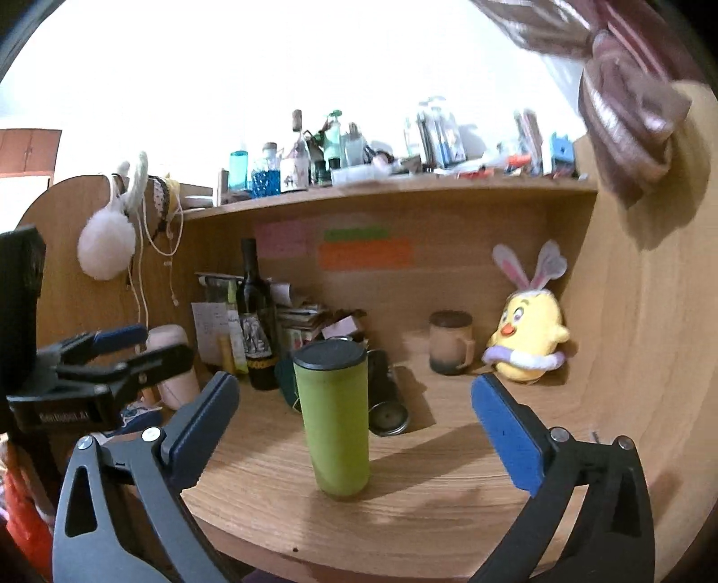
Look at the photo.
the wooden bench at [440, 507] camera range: 228 millimetres
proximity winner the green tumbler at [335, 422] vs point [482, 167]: The green tumbler at [335, 422]
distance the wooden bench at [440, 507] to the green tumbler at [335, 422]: 164 millimetres
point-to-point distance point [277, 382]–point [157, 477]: 501 millimetres
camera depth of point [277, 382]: 523 millimetres
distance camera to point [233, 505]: 234 millimetres
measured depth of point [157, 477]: 47 millimetres
